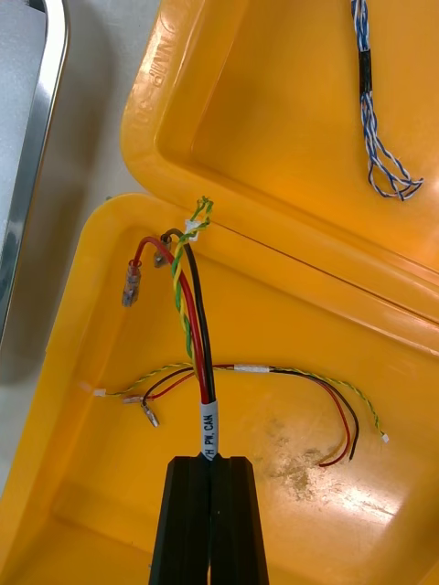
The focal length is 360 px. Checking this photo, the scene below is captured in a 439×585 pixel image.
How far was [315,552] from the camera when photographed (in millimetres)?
288

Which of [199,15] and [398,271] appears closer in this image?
[199,15]

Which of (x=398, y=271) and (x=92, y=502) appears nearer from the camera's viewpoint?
(x=398, y=271)

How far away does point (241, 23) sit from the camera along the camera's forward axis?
0.19m

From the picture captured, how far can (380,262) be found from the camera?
0.16m

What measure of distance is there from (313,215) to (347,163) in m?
0.03

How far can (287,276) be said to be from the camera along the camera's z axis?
159 mm

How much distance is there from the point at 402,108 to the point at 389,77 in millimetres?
17

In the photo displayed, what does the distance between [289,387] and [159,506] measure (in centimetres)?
14.9

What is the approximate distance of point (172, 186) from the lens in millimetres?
151

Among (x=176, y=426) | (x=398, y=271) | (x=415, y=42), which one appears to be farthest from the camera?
(x=176, y=426)

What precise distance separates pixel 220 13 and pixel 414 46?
0.338 ft

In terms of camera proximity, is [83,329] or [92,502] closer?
[83,329]

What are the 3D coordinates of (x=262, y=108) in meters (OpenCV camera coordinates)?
(0.028, -0.102, 0.198)

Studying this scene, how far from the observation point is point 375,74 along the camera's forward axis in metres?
0.19

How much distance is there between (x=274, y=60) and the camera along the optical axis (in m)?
0.19

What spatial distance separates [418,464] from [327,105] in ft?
0.82

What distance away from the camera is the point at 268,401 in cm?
25.0

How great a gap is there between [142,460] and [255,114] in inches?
9.89

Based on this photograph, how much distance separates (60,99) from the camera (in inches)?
8.17

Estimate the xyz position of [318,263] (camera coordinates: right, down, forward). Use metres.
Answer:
(0.046, -0.012, 0.157)

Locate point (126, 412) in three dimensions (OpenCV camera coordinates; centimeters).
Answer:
(-6.2, 8.8, 26.3)

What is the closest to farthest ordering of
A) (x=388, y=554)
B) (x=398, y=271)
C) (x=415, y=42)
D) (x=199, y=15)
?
(x=199, y=15) → (x=398, y=271) → (x=415, y=42) → (x=388, y=554)
